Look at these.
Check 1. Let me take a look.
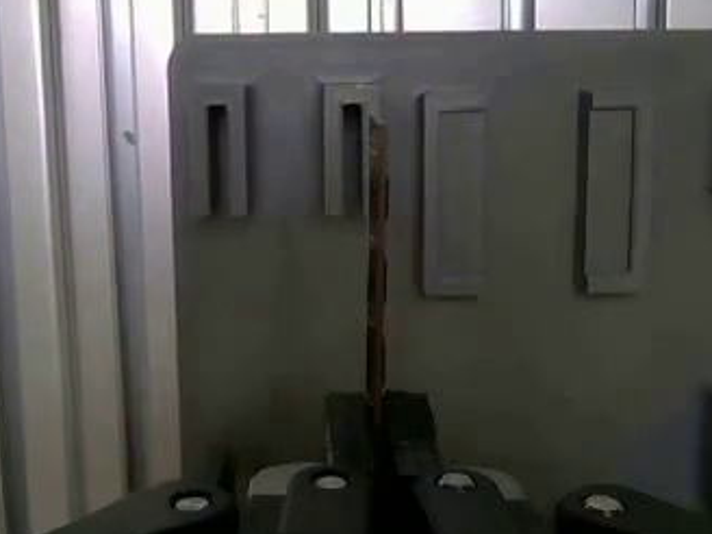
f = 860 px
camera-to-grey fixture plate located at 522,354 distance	0.264 m
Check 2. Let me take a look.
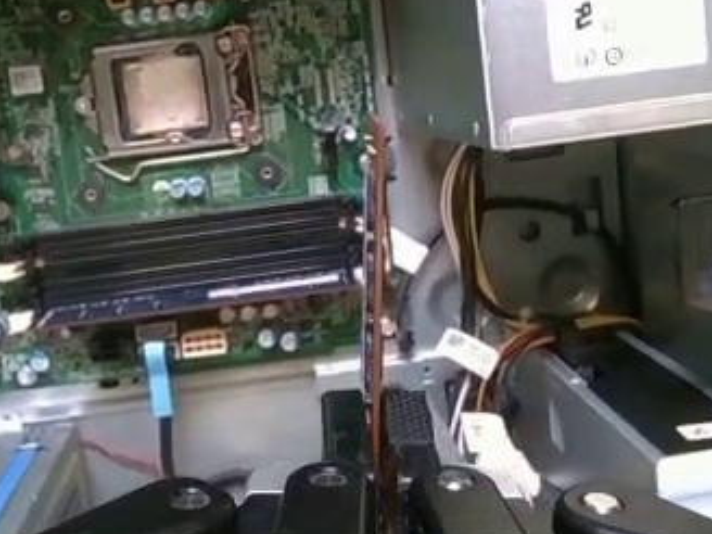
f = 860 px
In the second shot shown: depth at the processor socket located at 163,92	0.346 m
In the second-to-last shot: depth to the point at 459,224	0.246 m
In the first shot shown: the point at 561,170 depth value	0.252 m
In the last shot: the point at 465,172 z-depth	0.365 m
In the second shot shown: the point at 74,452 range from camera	0.379 m
